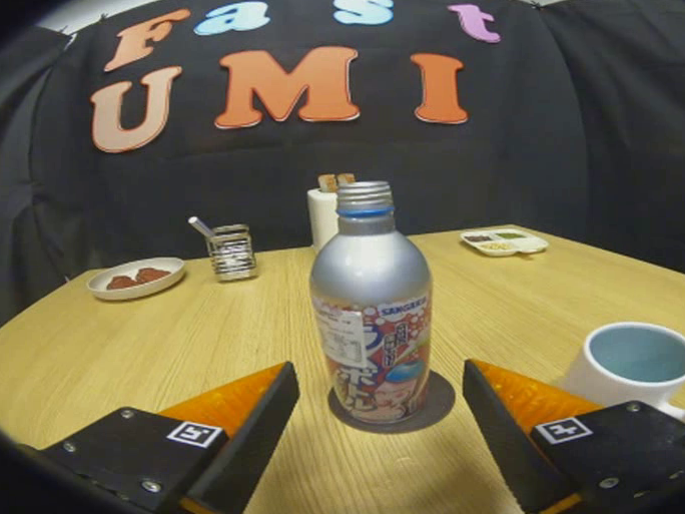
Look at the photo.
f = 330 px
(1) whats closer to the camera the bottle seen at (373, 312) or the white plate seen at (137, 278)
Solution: The bottle sits closer.
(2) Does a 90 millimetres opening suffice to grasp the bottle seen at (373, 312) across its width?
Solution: yes
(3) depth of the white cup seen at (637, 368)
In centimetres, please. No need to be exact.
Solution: Depth: 13 centimetres.
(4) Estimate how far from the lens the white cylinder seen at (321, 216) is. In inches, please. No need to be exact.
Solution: 20 inches, roughly.
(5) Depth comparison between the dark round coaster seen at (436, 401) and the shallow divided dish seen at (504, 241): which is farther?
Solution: It's the shallow divided dish.
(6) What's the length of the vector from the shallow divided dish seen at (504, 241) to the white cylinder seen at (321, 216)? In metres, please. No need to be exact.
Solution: Somewhere around 0.33 metres.
